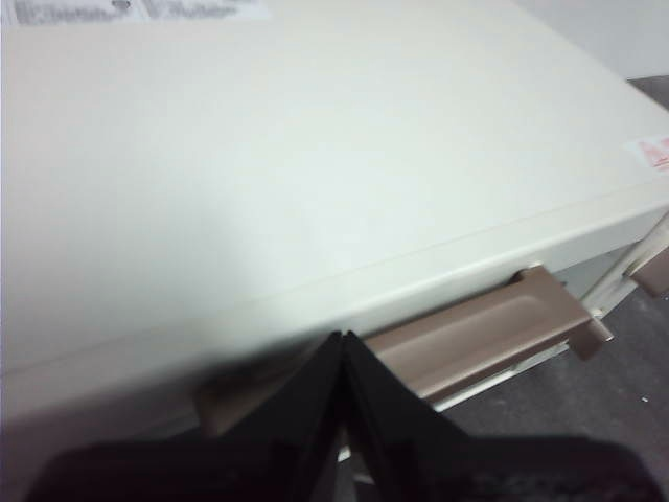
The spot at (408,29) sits 10.5 inches from the camera.
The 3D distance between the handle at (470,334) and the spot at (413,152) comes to 3.1 inches.
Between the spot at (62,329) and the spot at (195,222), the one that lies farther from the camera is the spot at (195,222).
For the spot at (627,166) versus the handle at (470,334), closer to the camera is the handle at (470,334).
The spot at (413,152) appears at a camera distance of 7.6 inches.
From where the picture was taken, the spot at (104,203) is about 5.7 inches away.
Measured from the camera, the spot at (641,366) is 15.9 inches away.
